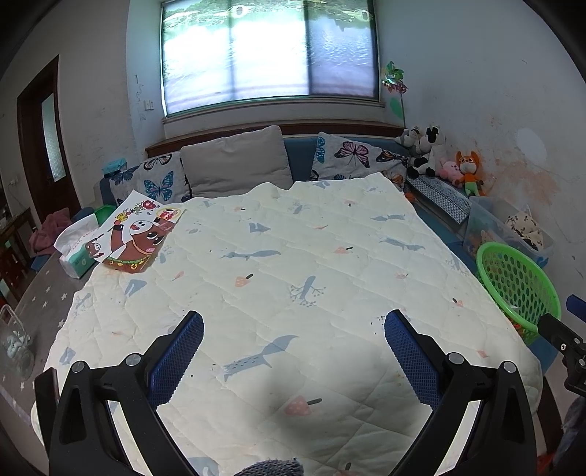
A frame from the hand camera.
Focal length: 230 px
Between the surface at [145, 282] and the surface at [330, 65], the one that comes first in depth is the surface at [145, 282].
The distance from the camera to the surface at [291, 205] comes out to 21.9 in.
Measured from the camera, the surface at [230, 254] is 16.0 in away.
The camera is separated from the surface at [199, 183] by 46.9 in.
